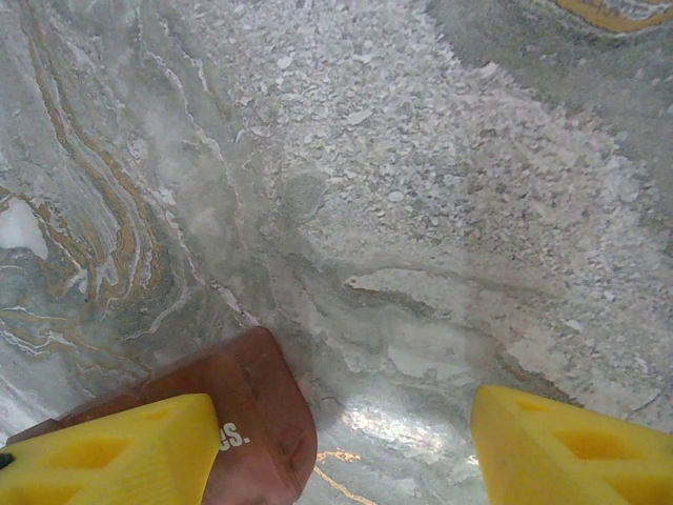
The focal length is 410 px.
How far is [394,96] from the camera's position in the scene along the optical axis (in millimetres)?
93

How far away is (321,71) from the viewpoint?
9.7 centimetres

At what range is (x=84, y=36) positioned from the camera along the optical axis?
11.4 centimetres

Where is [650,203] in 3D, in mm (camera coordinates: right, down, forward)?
(63, -10, 82)

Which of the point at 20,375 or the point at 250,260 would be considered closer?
the point at 250,260

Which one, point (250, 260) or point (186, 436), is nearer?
point (186, 436)

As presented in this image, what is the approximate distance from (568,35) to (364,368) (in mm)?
87

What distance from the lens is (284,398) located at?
10.0 centimetres

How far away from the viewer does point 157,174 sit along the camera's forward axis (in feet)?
0.374

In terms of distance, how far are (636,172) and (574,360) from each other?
42 millimetres

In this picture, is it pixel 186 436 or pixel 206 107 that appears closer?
pixel 186 436

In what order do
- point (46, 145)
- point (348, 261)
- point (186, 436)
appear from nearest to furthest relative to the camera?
point (186, 436)
point (348, 261)
point (46, 145)

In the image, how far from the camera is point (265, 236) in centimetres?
10.7

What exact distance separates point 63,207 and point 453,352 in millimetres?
121

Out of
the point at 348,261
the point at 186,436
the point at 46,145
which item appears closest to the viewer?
the point at 186,436

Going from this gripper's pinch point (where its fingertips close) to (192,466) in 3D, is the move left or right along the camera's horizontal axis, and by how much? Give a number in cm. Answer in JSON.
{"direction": "left", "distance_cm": 3.0}

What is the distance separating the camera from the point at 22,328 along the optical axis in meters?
0.137

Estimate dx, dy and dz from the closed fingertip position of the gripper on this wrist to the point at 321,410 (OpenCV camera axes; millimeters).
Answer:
(-6, 7, 17)

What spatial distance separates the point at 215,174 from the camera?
0.357ft

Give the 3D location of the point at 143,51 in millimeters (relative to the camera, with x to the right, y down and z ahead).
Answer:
(-52, -54, 110)

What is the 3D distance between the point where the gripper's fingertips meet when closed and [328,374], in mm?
15

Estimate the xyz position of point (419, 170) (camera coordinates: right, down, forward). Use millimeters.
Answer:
(19, -19, 94)

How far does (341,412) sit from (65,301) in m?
0.095

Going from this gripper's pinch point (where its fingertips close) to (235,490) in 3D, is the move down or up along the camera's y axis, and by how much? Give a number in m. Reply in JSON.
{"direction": "down", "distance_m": 0.020}

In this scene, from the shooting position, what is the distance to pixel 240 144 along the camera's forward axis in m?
0.106

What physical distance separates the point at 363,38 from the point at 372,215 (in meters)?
0.040
